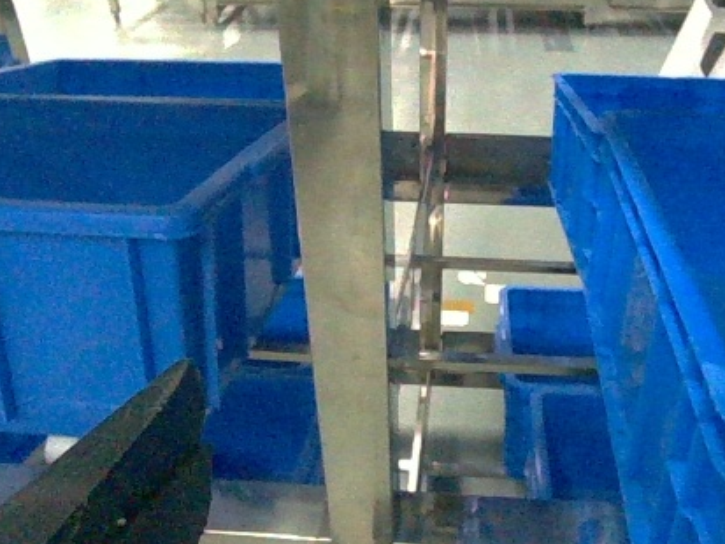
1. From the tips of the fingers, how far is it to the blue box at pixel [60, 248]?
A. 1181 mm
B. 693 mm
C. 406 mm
C
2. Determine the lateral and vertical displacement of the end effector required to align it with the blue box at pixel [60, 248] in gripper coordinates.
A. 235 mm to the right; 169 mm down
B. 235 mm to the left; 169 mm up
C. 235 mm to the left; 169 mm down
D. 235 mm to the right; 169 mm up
C
